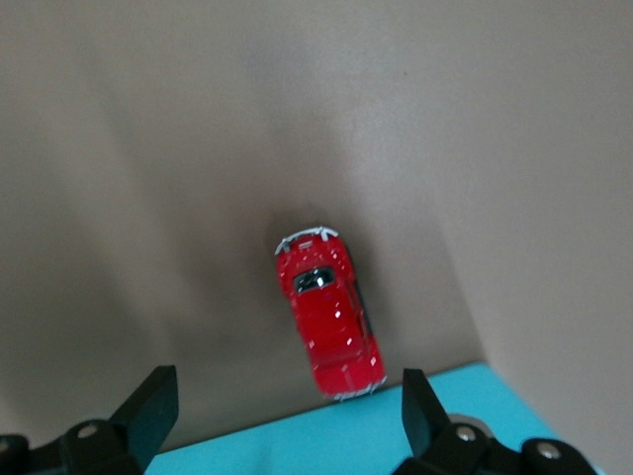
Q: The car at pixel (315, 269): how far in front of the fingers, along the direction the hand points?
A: 5.9 cm from the fingertips.
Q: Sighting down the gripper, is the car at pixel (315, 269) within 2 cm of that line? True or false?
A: False.
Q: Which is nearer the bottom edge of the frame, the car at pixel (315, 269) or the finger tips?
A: The finger tips are closer to the bottom edge than the car at pixel (315, 269).
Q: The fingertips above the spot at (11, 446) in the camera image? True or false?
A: True.
